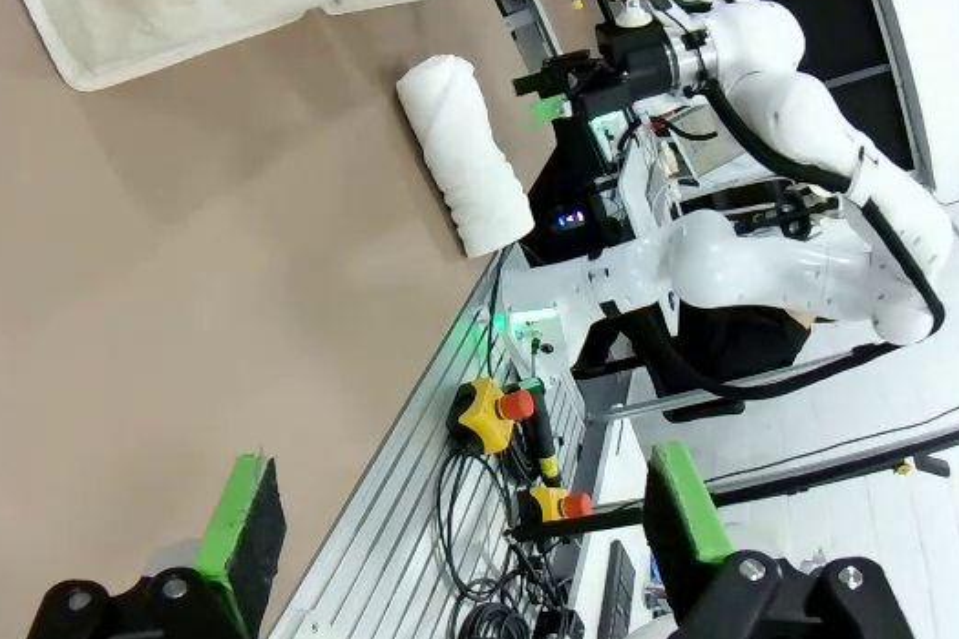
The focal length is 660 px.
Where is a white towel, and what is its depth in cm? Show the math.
Pixel: (464, 176)
Edges: (426, 61), (503, 245)
Size in the image = sqrt((503 - 426)^2 + (245 - 61)^2) = 199 px
Actual size: about 20.5 cm
Distance = focal length * actual size / size in the image = 660 * 20.5 / 199 = 68.0 cm
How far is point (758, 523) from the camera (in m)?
2.760
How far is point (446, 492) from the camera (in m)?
0.812
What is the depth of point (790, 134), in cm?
61.2
